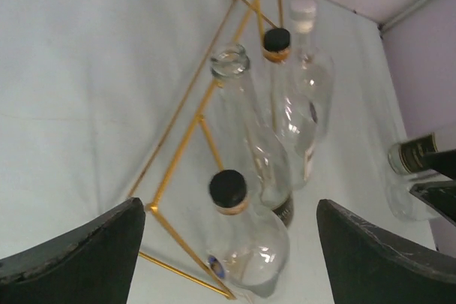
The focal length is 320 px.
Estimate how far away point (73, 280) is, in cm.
8.4
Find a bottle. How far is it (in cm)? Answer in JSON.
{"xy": [257, 145], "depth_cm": 31.5}
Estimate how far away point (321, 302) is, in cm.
53.8
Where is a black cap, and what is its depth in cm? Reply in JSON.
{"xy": [226, 186], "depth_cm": 23.9}
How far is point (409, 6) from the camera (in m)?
0.893
